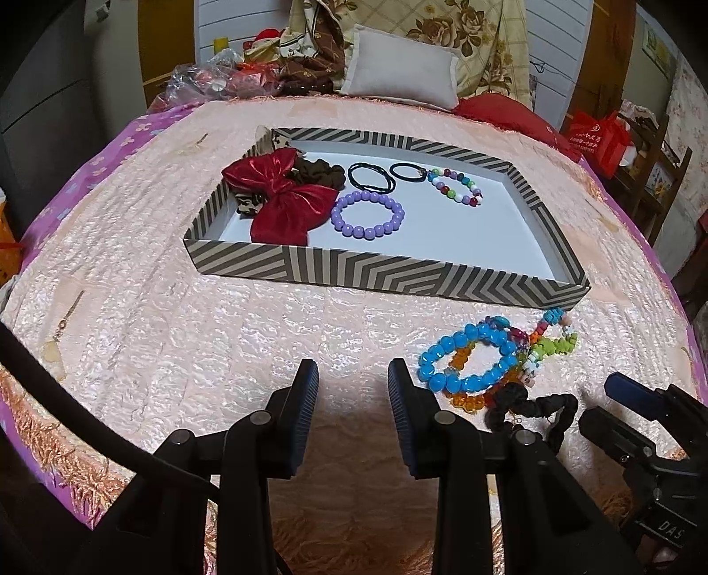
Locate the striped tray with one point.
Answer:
(376,274)

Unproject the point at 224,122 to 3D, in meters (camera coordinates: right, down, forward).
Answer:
(-0.264, -0.353, 0.422)

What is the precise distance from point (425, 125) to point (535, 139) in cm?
36.1

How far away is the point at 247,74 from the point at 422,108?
23.19 inches

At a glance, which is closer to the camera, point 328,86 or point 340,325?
point 340,325

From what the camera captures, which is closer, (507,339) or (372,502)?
(372,502)

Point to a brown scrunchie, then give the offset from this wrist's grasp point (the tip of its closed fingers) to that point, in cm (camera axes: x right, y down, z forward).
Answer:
(323, 174), offset (-3.0, -15.3, 11.4)

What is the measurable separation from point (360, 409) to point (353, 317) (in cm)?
6.1

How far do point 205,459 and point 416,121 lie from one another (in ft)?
1.983

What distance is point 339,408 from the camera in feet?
0.467

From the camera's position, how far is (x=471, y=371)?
0.161 m

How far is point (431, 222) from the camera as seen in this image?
9.73 inches

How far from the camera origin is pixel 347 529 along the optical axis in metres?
0.101

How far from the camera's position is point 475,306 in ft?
0.633

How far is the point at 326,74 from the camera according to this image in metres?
0.666

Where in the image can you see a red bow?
(283, 194)

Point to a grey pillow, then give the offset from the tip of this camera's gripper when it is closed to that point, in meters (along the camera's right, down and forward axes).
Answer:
(398, 75), offset (0.149, -0.781, 0.552)

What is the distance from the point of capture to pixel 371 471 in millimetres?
122

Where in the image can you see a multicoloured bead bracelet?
[455, 185]

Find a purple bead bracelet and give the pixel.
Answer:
(367, 214)

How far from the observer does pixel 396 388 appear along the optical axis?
9.9cm

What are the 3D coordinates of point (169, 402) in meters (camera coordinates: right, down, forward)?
(-0.114, 0.065, 0.130)
